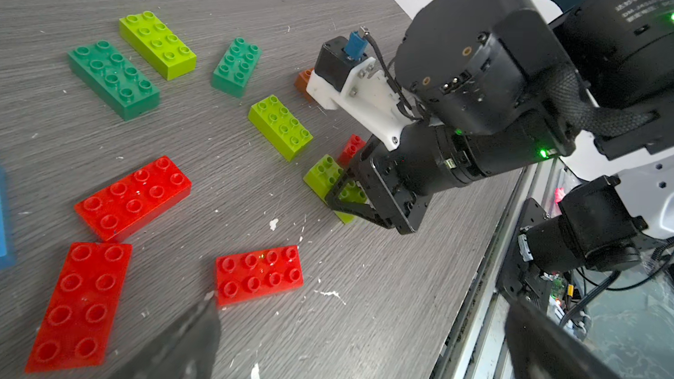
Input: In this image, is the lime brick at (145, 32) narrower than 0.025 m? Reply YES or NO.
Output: NO.
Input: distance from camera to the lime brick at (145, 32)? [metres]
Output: Roughly 0.296 m.
